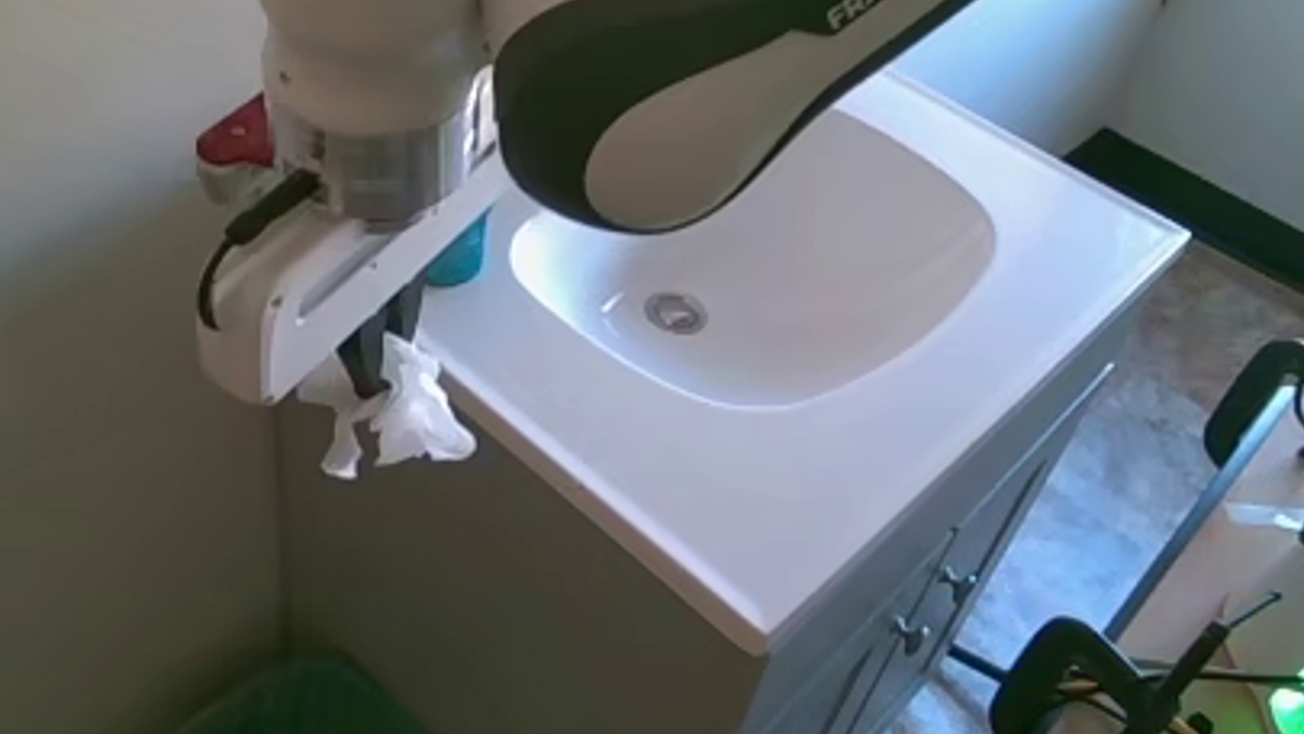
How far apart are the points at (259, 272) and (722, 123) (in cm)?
20.7
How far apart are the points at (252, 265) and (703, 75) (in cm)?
21.2
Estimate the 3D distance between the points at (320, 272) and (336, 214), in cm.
2.6
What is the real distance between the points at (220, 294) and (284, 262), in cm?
2.9
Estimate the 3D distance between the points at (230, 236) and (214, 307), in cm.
3.2
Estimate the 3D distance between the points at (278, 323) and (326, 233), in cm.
4.3
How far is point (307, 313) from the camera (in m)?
0.55
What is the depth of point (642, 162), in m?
0.42
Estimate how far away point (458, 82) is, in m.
0.51
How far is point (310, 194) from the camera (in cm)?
52.6
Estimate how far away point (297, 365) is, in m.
0.56
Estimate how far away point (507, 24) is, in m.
0.45
